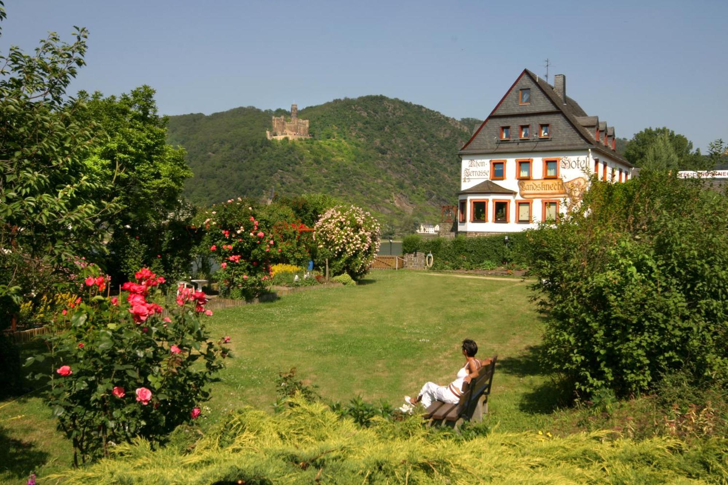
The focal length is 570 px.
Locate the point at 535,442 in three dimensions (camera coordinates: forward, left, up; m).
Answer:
(4.03, -1.22, -1.42)

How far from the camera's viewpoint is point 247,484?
2938mm

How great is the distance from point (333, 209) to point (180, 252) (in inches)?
346

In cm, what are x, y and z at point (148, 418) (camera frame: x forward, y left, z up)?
(430, 164, -134)

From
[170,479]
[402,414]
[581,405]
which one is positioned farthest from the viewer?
[581,405]

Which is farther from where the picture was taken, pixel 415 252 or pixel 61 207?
pixel 415 252

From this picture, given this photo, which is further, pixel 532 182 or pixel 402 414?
pixel 532 182

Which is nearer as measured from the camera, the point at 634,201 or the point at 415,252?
the point at 634,201

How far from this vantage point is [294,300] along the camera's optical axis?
1941 cm

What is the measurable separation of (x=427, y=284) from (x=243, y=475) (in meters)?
23.6

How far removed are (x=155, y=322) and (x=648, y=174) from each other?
27.3 feet

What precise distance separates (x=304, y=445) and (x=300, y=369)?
21.9ft

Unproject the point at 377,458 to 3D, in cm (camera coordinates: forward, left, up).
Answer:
(317, -7, -121)

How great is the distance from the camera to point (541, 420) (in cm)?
724

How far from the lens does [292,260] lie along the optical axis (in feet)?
83.5

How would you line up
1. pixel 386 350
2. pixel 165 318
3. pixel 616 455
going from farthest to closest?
1. pixel 386 350
2. pixel 165 318
3. pixel 616 455

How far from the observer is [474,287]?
2462 centimetres

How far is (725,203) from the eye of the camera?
7195mm

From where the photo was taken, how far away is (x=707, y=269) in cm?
637

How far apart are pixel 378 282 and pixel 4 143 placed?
22044mm

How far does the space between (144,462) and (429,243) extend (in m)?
34.4

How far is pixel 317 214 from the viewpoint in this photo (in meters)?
29.4

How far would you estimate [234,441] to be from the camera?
12.2ft
